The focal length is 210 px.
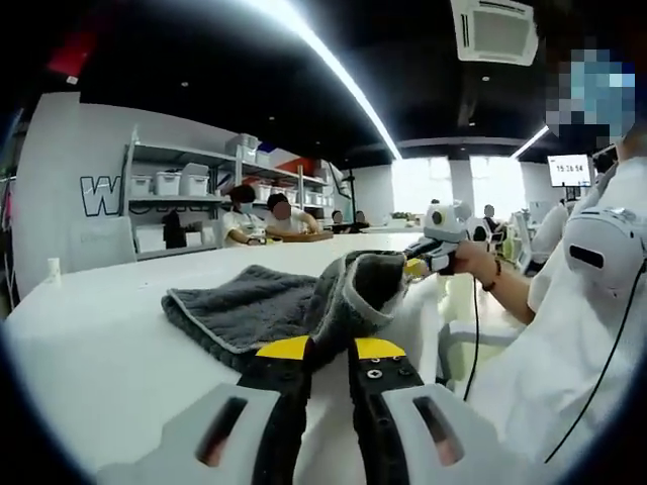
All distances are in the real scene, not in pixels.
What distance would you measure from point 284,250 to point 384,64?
2662mm

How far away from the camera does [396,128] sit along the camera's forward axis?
3966 millimetres

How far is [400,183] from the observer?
5534mm

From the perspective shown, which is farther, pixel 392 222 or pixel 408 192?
pixel 408 192

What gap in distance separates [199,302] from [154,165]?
9.061 feet

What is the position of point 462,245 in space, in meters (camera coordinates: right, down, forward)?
(0.245, 0.005, 0.333)

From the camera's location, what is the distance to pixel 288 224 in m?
1.960

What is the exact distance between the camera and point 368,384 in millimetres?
63

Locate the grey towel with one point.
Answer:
(253, 308)

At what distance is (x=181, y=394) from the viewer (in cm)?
10.5

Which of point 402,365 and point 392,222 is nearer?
point 402,365

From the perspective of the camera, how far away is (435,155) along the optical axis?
5.009 metres

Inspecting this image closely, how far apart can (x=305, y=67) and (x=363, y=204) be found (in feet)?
14.005

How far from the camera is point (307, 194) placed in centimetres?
427.1

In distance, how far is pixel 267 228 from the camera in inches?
74.99

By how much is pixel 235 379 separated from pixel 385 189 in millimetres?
5983

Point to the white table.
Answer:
(91,354)

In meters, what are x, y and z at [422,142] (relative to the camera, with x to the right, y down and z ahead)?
(2.368, -2.482, 4.564)

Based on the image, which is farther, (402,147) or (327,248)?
(402,147)
